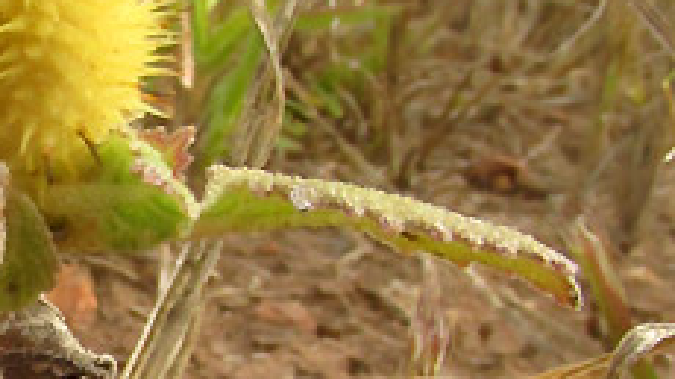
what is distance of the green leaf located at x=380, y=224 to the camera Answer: 123 mm
